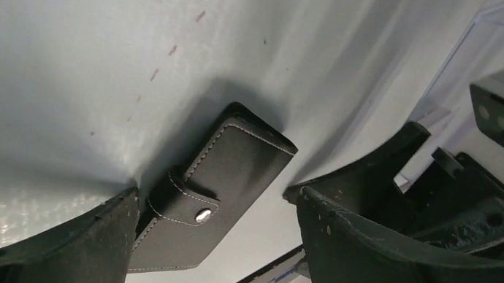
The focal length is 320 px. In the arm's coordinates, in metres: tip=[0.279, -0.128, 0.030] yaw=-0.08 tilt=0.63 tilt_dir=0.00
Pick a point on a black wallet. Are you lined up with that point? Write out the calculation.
Black wallet: pixel (204, 194)
Where the gripper would land if it went straight down: (203, 178)
Error right in the picture ≈ -0.001 m
Error up in the picture ≈ -0.012 m
Picture right, in the arm's axes = (cos(yaw), sin(yaw)) = (cos(-0.08), sin(-0.08)) = (0.997, -0.080)
Picture up, in the arm's axes = (-sin(yaw), cos(yaw)) = (0.080, 0.997)
Move = error right × picture right + error up × picture up = -0.001 × (0.997, -0.080) + (-0.012) × (0.080, 0.997) = (-0.002, -0.012) m
Goal = tip + move = (0.279, -0.128) + (-0.002, -0.012) = (0.277, -0.140) m
Length of the move = √((-0.002)² + (-0.012)²) = 0.012 m
Lined up (within 0.02 m)? 0.012 < 0.02, so yes
